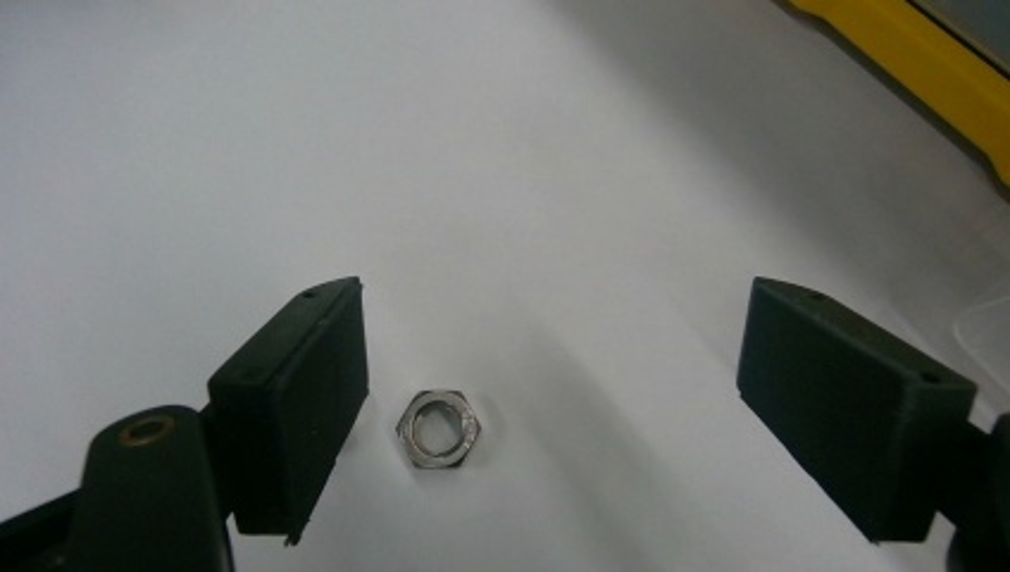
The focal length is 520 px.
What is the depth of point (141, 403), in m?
0.152
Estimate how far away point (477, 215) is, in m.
0.176
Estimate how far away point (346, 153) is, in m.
0.184
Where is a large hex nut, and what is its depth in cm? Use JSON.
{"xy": [439, 399], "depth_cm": 14.3}
